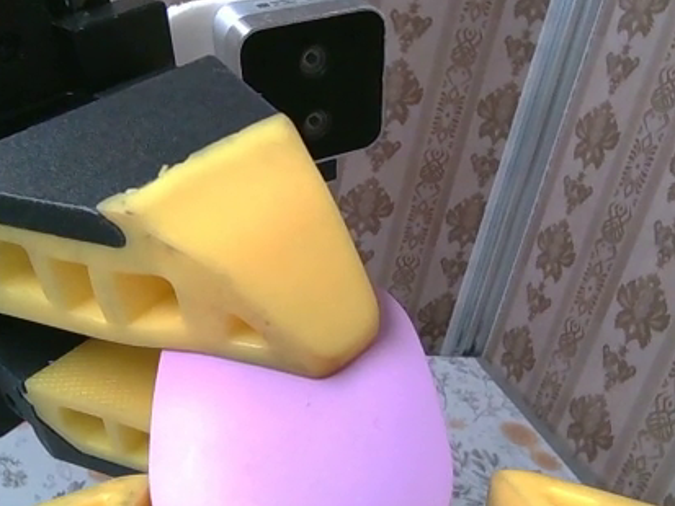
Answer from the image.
Find out if the pink charging case at (299,505) is farther than 3 cm from the camera
(Y/N) -> Y
How far away from the viewer does the spot at (175,13) sit? -> 16.4 cm
Could you estimate how much farther the spot at (579,77) is from the camera than the spot at (26,462)? -> 25.0 cm
